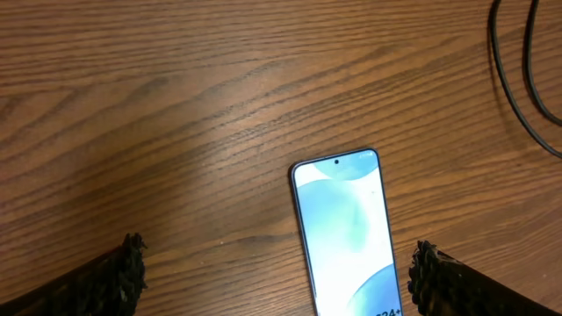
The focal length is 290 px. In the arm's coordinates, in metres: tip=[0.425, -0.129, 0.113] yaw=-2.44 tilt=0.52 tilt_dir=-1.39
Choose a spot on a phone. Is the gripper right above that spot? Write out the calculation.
Phone: pixel (336, 181)
Where the gripper would land: (235, 201)
Error right in the picture: about 0.077 m
Error up in the picture: about 0.015 m
Picture right, in the arm's axes = (cos(yaw), sin(yaw)) = (cos(-2.44), sin(-2.44)) = (-0.764, -0.645)
Picture up, in the arm's axes = (-sin(yaw), cos(yaw)) = (0.645, -0.764)
Move = error right * picture right + error up * picture up = 0.077 * (-0.764, -0.645) + 0.015 * (0.645, -0.764) = (-0.049, -0.061) m
Goal = tip + move = (0.425, -0.129) + (-0.049, -0.061) = (0.376, -0.190) m
Length of the move = sqrt((-0.049)^2 + (-0.061)^2) = 0.078 m
Lined up (within 0.02 m)? 0.078 >= 0.02, so no
